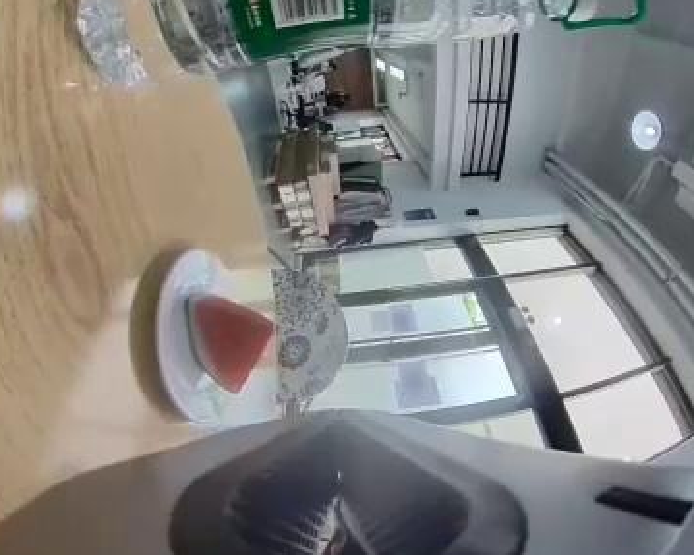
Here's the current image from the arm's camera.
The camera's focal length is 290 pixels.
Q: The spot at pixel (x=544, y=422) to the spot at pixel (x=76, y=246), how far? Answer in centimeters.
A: 315.3 cm
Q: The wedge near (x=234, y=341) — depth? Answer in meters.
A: 0.217 m
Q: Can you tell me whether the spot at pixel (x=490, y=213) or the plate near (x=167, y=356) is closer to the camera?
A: The plate near (x=167, y=356)
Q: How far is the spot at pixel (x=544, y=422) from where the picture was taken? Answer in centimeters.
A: 222.4 cm
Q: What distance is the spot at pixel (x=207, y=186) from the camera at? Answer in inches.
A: 10.6 in
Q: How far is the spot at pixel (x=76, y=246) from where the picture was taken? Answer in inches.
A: 4.4 in
